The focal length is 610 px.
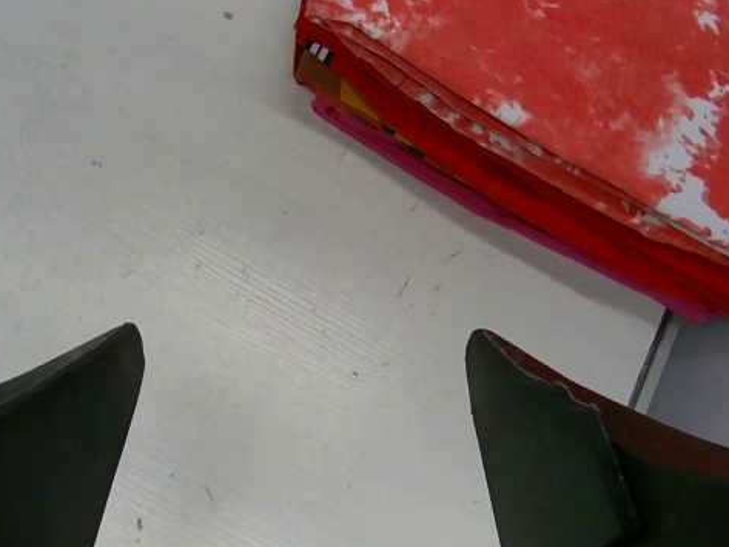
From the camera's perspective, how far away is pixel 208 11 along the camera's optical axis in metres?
0.422

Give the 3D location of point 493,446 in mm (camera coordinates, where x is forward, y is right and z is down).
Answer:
(131, 28, 37)

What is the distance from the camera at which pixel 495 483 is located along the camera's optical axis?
13.0 centimetres

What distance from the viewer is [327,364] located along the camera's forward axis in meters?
0.407

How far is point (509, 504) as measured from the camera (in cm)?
12.0

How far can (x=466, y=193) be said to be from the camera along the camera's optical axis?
0.427m

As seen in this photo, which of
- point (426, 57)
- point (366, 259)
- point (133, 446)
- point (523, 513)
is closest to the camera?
point (523, 513)

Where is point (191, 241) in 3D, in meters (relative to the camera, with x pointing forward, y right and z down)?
(0.399, -0.116, -0.022)

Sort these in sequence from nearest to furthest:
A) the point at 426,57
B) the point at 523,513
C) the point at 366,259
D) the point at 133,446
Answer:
the point at 523,513, the point at 426,57, the point at 133,446, the point at 366,259

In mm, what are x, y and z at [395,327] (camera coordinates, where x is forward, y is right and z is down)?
(420, 21, 37)

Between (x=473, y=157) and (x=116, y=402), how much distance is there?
28.2 centimetres

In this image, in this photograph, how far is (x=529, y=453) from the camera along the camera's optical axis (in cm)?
10.8

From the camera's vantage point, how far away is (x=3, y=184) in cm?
37.7

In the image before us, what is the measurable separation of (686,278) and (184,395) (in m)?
0.322

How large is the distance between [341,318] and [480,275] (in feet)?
0.347

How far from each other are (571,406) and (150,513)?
1.135ft

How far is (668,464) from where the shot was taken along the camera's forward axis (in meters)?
0.073

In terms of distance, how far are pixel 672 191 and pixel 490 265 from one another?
0.135 meters

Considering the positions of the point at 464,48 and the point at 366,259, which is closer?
the point at 464,48

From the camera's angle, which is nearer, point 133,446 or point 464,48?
point 464,48

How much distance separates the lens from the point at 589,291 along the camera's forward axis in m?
0.455

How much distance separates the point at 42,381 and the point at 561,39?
329 mm

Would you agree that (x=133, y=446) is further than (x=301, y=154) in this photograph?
No
